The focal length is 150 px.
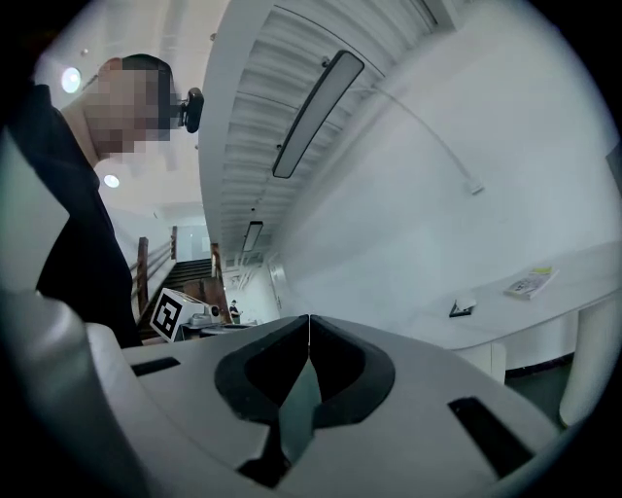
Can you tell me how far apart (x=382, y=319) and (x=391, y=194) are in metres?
1.154

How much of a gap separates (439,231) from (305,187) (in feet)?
6.029

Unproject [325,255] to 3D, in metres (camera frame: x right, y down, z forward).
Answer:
(0.180, 0.139, 1.935)

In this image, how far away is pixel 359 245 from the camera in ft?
4.715

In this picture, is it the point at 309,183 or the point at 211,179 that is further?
the point at 309,183

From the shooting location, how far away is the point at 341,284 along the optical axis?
171.6 centimetres

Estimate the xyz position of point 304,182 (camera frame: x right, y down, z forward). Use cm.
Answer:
(-10.7, -96.9, 217.0)

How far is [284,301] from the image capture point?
3515mm

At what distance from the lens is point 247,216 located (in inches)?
104.80

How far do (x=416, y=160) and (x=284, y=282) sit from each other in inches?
127.46

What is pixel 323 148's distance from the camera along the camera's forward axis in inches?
65.48

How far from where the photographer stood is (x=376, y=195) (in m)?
1.200

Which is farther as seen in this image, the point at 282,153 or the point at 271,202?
the point at 271,202

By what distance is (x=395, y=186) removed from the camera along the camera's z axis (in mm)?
1040

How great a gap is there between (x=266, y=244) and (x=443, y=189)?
377.4 centimetres

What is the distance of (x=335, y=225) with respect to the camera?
169.5cm

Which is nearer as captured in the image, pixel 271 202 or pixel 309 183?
pixel 309 183

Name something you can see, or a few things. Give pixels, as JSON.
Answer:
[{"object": "table", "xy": [544, 302]}]
